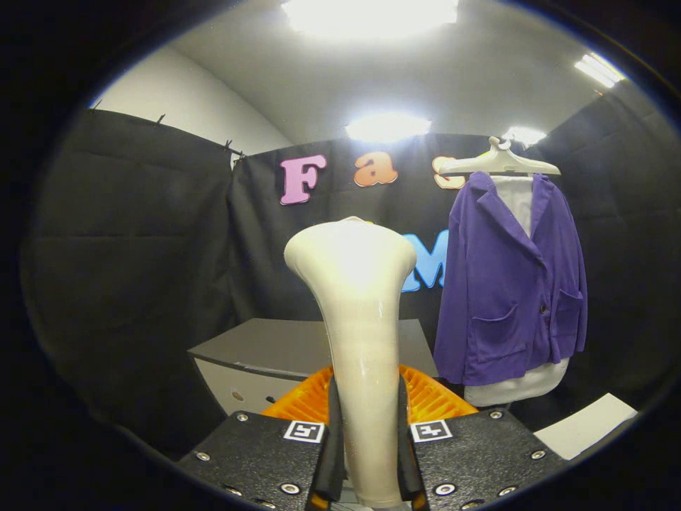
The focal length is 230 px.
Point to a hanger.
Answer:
(498,163)

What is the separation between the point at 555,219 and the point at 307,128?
324.0 cm

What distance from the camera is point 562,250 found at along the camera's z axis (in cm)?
38.4

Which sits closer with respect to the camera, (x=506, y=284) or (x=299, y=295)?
(x=506, y=284)

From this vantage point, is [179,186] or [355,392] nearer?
[355,392]

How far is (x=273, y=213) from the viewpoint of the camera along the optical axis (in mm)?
1176

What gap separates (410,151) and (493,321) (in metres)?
1.12

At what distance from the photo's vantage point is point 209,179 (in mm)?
1057

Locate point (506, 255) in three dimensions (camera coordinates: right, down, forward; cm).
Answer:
(38.7, -0.3, 44.5)

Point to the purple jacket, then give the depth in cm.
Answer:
(510, 298), 43.6 cm

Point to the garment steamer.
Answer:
(358, 333)

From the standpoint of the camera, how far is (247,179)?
1.19 meters

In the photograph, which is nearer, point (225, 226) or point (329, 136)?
point (225, 226)

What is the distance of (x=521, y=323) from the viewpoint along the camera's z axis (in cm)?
41.3

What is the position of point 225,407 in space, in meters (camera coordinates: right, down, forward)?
(-0.319, 0.443, 0.423)

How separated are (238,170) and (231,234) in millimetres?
450

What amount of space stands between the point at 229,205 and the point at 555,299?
1442mm

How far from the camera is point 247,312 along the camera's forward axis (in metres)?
1.10

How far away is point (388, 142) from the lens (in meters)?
1.19

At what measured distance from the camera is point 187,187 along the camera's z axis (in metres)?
0.92
